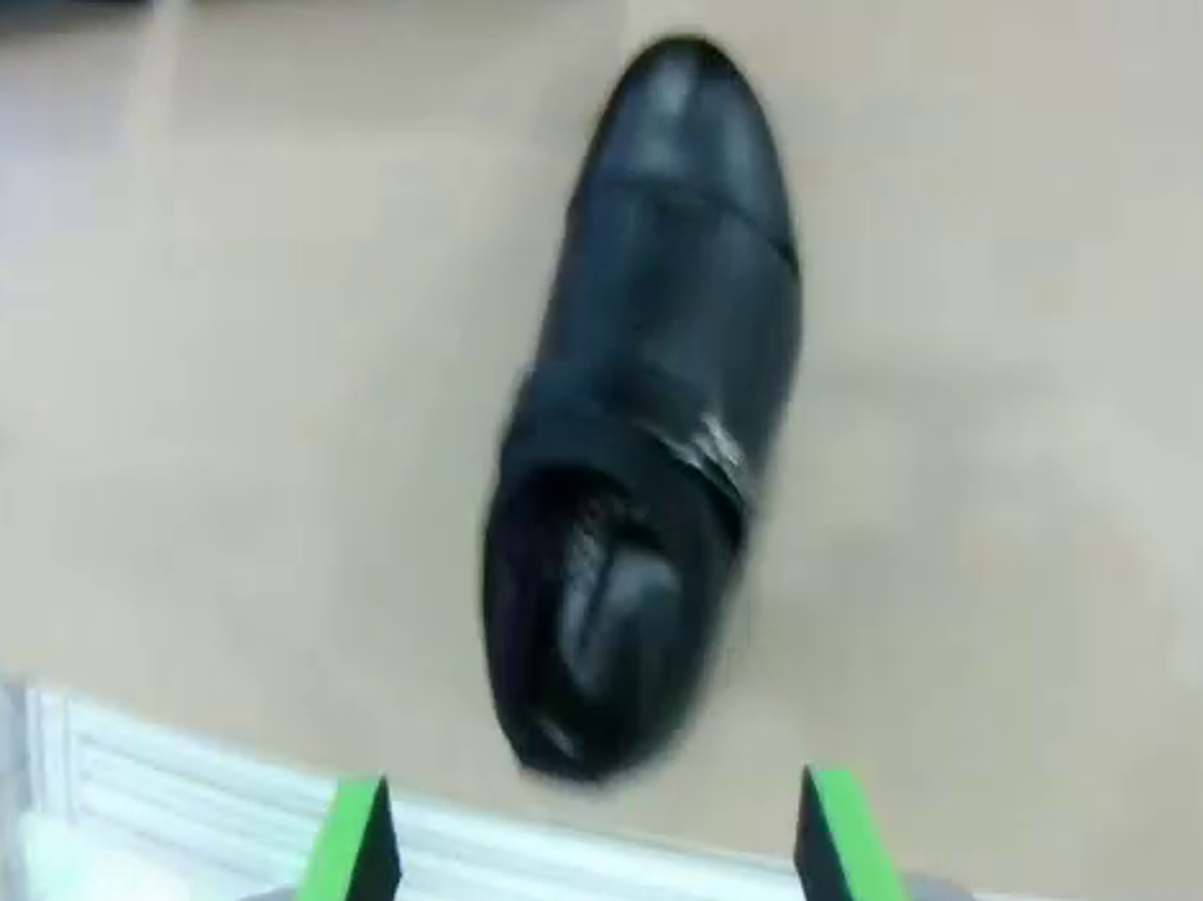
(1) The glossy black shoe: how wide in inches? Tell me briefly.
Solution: Maybe 3.2 inches.
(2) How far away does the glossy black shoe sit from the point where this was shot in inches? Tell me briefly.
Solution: About 10.9 inches from the camera.
